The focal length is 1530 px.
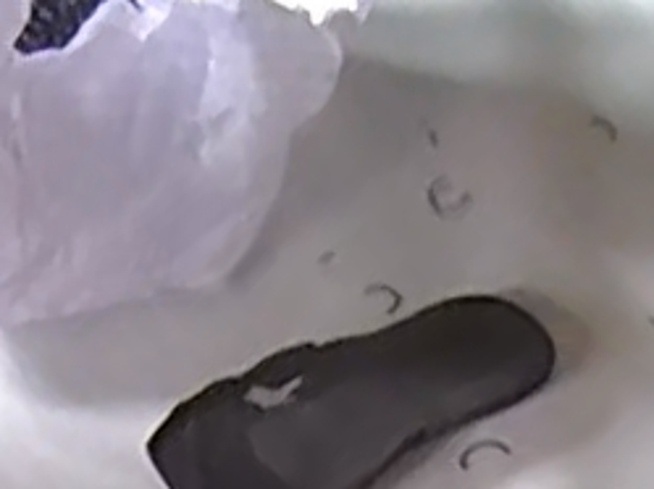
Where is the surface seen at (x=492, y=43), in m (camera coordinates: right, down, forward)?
(0.067, -0.081, 0.613)

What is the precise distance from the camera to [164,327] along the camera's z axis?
0.487m

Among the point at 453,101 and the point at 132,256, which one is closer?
the point at 132,256

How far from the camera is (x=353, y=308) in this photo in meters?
0.498

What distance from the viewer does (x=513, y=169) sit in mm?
551

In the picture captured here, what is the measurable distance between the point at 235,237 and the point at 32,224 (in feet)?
0.235

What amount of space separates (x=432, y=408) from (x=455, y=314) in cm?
3.6

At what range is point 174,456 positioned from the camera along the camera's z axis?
0.440m

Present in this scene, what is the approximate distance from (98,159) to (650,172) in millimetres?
216

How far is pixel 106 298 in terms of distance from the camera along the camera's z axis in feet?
1.558

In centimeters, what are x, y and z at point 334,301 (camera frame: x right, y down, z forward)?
(0.3, 1.8, 50.1)

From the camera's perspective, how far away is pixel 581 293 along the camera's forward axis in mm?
505

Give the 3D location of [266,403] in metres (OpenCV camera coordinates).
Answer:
(-0.018, 0.046, 0.453)

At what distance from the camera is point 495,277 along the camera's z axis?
51.0cm

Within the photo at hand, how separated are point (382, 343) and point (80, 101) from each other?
0.117 metres

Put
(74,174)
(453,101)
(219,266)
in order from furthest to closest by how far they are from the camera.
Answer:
(453,101) → (219,266) → (74,174)

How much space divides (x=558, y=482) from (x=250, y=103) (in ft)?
0.458

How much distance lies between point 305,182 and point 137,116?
112 mm

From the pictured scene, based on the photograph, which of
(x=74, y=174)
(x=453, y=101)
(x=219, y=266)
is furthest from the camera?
(x=453, y=101)

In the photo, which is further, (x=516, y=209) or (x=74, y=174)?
(x=516, y=209)

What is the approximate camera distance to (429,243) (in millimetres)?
521

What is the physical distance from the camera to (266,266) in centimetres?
51.3

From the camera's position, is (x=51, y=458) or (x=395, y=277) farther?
(x=395, y=277)
